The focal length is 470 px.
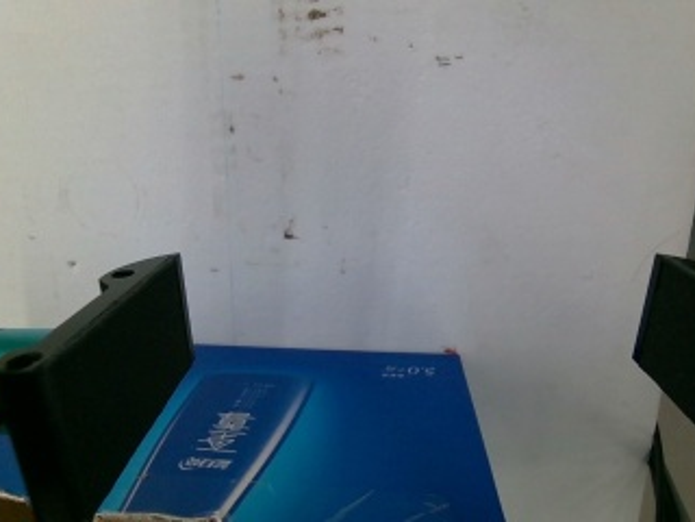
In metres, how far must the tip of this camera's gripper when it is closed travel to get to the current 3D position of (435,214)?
0.203

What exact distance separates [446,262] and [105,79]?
251 mm

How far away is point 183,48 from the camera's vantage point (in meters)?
0.299

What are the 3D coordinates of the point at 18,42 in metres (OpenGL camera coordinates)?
(-0.209, 0.139, -0.309)

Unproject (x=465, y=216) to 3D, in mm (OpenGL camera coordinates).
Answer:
(78, 29, -306)

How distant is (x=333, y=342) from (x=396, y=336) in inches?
1.78

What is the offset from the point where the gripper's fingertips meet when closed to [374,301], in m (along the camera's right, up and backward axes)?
(0.004, -0.020, -0.214)

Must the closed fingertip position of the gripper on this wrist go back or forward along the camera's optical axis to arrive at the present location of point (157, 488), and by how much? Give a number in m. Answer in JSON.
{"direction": "forward", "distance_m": 0.083}

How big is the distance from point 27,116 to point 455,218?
11.44 inches

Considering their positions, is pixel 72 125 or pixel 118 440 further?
pixel 72 125

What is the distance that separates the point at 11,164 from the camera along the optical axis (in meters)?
0.330

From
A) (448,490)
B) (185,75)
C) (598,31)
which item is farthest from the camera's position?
(185,75)

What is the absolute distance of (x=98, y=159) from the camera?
1.059 feet

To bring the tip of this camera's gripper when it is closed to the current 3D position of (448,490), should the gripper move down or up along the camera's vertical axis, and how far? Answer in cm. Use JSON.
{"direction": "down", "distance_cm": 8.8}

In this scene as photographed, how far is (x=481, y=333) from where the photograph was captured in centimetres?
32.5

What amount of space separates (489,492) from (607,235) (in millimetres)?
191

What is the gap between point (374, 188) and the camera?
30.8 cm

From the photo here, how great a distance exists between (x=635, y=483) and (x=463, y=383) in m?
0.181

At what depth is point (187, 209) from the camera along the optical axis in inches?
12.78

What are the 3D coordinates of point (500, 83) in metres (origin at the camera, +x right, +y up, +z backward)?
(0.094, 0.109, -0.285)

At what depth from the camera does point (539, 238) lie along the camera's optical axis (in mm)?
304

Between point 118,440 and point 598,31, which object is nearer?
point 118,440

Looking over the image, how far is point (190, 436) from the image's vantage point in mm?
232

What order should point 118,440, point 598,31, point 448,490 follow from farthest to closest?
point 598,31
point 448,490
point 118,440

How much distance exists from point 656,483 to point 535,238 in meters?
0.213

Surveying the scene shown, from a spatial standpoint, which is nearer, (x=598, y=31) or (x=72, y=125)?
(x=598, y=31)

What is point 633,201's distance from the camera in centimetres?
29.3
